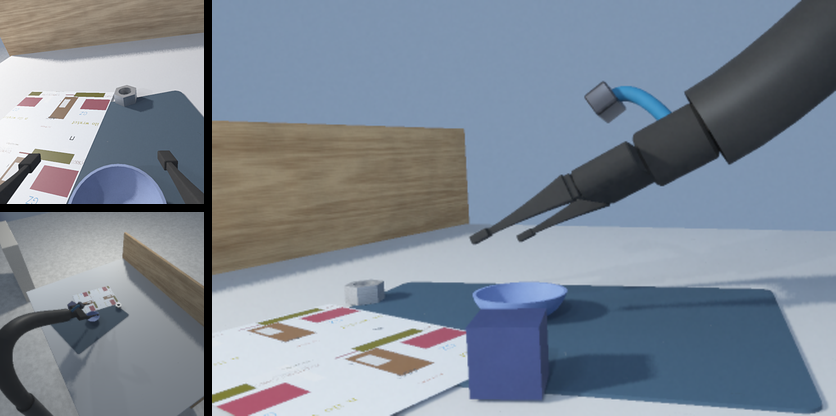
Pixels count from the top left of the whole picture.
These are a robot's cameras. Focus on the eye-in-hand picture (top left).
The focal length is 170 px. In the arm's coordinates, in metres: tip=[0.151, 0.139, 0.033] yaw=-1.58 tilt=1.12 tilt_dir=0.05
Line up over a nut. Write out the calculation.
Nut: at (126, 98)
Going straight down, the gripper lands at: (111, 199)
Error right in the picture ≈ 0.033 m
Error up in the picture ≈ 0.166 m
Picture right, in the arm's axes = (cos(yaw), sin(yaw)) = (cos(-1.58), sin(-1.58)) = (-0.009, -1.000)
Picture up, in the arm's axes = (-sin(yaw), cos(yaw)) = (1.000, -0.009)
Move = error right × picture right + error up × picture up = 0.033 × (-0.009, -1.000) + 0.166 × (1.000, -0.009) = (0.166, -0.034) m
Goal = tip + move = (0.151, 0.139) + (0.166, -0.034) = (0.317, 0.105) m
Distance to move = √(0.166² + (-0.034)²) = 0.169 m
Already lined up (within 0.02 m)? 0.169 ≥ 0.02, so no
